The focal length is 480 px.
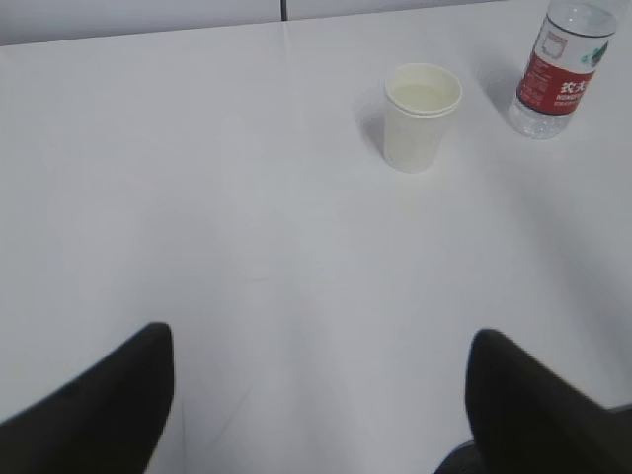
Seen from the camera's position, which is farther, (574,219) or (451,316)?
(574,219)

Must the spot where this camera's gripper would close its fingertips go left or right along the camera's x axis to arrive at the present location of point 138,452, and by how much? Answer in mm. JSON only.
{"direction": "left", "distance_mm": 38}

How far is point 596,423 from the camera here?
3.15 inches

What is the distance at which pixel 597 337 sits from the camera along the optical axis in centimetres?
36.6

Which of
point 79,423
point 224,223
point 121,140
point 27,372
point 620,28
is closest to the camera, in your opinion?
point 79,423

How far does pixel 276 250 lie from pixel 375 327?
108 mm

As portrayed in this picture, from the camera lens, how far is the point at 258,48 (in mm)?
634

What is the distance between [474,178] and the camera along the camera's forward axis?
1.567 feet

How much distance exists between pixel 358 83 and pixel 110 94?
29.1 centimetres

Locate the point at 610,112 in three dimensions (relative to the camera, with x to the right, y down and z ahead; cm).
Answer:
(32.8, -12.1, 54.6)

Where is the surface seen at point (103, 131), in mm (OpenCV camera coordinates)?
(-227, -95, 523)

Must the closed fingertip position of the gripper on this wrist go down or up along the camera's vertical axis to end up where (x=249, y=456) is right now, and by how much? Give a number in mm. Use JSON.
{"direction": "down", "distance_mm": 118}

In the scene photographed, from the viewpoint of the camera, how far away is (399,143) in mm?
453

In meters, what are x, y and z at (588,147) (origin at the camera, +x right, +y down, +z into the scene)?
(0.281, -0.076, 0.507)

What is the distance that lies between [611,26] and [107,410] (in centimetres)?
49.0

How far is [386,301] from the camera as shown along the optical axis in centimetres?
38.5

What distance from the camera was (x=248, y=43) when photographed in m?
0.641

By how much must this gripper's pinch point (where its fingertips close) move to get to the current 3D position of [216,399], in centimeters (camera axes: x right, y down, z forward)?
(-7.0, 9.1, 21.5)

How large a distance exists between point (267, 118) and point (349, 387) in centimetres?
31.3

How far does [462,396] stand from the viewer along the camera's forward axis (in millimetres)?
336

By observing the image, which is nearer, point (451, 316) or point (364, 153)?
point (451, 316)

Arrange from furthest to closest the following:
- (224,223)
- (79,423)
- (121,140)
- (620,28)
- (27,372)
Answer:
(620,28) > (121,140) > (224,223) > (27,372) > (79,423)

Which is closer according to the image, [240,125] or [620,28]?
[240,125]

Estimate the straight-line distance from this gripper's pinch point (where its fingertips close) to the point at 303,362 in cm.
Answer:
24.3

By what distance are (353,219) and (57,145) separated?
12.48 inches

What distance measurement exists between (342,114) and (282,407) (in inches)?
12.97

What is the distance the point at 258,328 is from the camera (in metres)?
0.370
